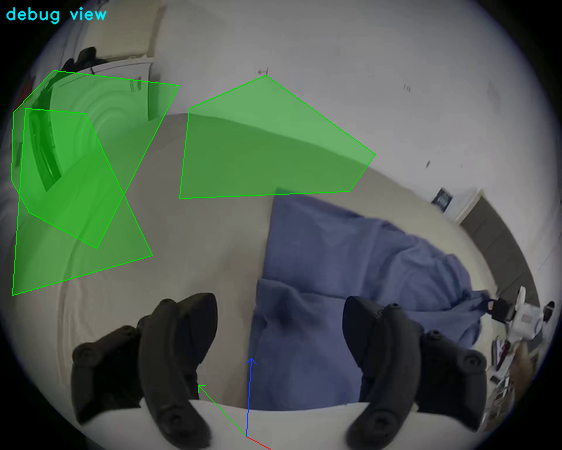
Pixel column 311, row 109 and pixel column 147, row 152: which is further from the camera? Comparing pixel column 147, row 152 and pixel column 311, row 109, the more distant object is pixel column 311, row 109.
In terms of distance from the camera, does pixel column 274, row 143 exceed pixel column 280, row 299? Yes
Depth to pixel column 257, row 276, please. In camera coordinates, pixel column 257, row 276 has a depth of 19.6 cm.
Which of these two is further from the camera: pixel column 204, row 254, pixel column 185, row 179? Between pixel column 204, row 254 and pixel column 185, row 179, the one lying at greater depth is pixel column 185, row 179.
